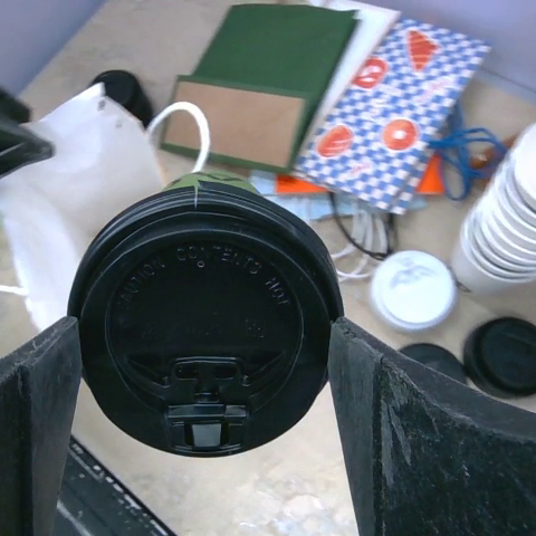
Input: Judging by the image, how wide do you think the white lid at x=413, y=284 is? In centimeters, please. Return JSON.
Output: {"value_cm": 8.8}
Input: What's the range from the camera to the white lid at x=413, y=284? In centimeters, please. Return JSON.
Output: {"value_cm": 54.3}
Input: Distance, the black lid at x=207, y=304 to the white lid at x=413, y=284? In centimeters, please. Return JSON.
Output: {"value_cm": 46.2}
